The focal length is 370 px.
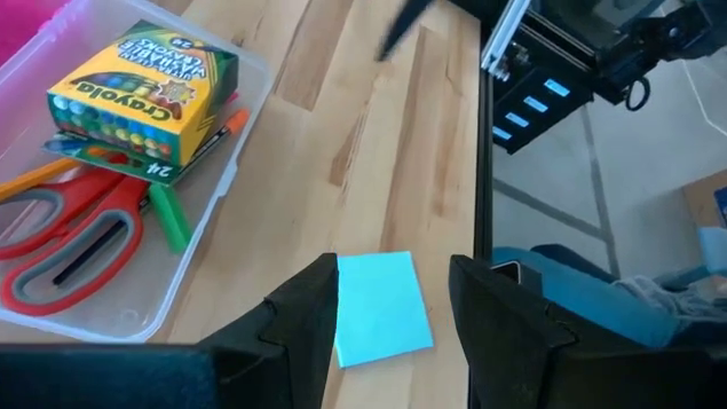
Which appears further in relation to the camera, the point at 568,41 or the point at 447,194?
the point at 568,41

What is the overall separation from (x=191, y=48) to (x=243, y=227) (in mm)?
128

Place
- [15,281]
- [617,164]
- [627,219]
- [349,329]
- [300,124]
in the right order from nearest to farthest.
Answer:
[15,281], [349,329], [300,124], [627,219], [617,164]

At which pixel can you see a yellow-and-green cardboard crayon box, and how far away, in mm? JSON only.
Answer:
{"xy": [142, 101], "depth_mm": 213}

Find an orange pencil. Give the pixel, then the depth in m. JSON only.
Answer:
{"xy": [31, 180], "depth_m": 0.198}

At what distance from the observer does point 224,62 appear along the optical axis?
0.851 feet

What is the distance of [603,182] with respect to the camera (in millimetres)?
2039

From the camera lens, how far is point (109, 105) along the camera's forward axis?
0.204 meters

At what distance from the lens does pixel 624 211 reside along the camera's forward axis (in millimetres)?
2003

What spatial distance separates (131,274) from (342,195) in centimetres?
15.7

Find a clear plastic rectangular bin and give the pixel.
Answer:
(170,290)

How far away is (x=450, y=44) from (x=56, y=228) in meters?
0.448

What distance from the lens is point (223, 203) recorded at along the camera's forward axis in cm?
26.1

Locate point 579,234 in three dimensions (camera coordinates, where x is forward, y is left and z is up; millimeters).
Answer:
(1758, -1038, -143)

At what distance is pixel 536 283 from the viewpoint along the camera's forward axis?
281 millimetres

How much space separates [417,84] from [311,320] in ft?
1.252

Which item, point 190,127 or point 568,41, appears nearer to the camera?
point 190,127

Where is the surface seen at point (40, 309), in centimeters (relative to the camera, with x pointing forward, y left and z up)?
(17.9, 15.7, -5.1)

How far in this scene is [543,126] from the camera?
2.154 ft

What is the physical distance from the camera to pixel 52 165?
8.05 inches
